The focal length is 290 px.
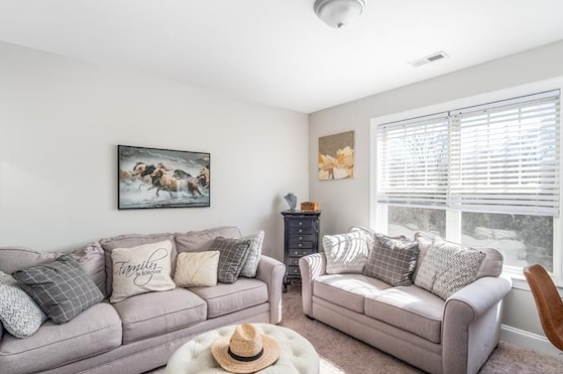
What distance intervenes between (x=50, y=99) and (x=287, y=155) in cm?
276

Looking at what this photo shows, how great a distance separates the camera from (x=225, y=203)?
3.64 m

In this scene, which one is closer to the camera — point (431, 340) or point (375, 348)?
point (431, 340)

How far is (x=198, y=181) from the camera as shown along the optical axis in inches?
133

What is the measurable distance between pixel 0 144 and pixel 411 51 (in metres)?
3.53

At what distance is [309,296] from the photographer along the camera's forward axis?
2944 millimetres

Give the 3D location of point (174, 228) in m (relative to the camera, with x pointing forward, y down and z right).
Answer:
(3.24, 0.48, -1.22)

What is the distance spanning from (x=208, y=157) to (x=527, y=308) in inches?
138

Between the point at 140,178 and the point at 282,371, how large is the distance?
238 cm

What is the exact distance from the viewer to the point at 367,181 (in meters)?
3.74

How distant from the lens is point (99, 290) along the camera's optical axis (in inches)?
89.2

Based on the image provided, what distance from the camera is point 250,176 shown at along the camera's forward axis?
3888mm

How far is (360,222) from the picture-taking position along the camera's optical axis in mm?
3787

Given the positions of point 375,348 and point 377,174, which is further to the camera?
point 377,174

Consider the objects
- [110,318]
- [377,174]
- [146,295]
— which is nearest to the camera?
[110,318]

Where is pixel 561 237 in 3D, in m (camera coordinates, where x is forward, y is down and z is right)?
(2.31, 0.42, 2.30)

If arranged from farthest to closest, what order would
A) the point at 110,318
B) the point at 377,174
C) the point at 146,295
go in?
the point at 377,174 > the point at 146,295 > the point at 110,318

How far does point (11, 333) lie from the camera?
5.44 feet

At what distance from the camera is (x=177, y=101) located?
10.8 feet

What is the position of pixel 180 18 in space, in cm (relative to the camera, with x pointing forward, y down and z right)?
(209, -120, -72)

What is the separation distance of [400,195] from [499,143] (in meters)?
1.11

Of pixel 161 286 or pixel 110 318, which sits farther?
pixel 161 286

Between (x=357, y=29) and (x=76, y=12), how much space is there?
6.57 feet
